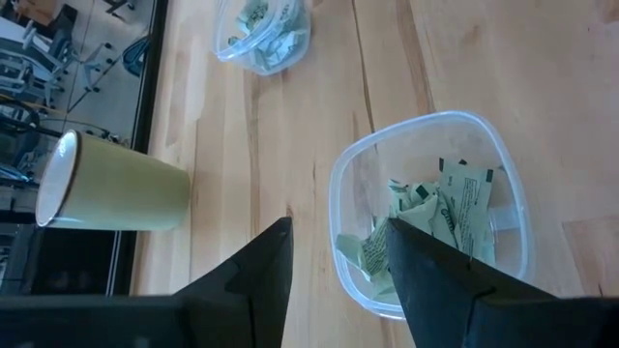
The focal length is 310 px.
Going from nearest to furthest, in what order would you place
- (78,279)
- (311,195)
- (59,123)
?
(311,195) → (78,279) → (59,123)

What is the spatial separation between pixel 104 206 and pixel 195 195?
0.290ft

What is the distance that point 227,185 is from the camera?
1.053 ft

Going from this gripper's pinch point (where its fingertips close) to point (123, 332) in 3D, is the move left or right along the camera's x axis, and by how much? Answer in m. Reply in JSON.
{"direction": "left", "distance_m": 0.032}

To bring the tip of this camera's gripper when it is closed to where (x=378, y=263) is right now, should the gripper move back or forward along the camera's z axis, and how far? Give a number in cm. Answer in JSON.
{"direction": "forward", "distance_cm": 3.8}

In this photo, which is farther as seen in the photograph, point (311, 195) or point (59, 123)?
point (59, 123)

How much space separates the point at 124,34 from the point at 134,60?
12.472ft

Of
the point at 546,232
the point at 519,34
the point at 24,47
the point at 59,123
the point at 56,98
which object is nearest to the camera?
the point at 546,232

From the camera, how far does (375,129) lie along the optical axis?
8.88 inches

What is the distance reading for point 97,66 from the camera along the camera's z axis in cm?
361.2

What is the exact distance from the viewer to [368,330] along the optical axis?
19.4 centimetres

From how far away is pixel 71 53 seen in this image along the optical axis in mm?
3766

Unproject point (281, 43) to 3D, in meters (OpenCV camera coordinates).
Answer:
(-0.027, -0.120, 0.279)

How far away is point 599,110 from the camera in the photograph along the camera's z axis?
149mm

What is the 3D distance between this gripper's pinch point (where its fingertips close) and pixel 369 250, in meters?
0.050

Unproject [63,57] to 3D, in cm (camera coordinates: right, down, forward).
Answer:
(-298.2, -143.2, 370.7)

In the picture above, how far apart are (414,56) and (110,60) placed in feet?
13.954

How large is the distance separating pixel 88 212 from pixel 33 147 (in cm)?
347.1

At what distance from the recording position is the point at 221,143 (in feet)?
1.133

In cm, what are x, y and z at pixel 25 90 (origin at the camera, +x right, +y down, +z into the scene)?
(-306.3, -92.6, 331.0)

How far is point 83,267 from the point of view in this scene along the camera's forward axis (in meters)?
2.223

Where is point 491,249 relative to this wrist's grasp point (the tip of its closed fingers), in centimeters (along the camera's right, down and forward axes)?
(8.3, 1.9, 5.2)

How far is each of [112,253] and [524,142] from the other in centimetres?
47.0

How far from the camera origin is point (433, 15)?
21.8 centimetres

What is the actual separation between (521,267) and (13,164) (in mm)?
3892

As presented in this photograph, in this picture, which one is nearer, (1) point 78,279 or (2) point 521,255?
(2) point 521,255
